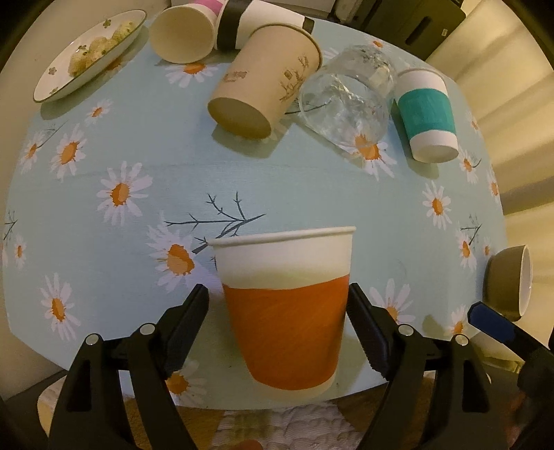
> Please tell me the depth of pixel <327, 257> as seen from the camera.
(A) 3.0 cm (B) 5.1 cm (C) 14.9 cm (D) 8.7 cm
D
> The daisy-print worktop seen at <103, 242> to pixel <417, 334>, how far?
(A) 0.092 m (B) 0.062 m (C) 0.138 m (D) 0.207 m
D
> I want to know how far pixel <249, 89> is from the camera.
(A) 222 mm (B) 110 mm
B
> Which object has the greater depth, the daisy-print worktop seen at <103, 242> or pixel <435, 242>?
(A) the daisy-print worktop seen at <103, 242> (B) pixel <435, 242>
B
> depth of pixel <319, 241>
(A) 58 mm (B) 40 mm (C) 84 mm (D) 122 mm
C
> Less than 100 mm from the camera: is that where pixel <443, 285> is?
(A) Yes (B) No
B
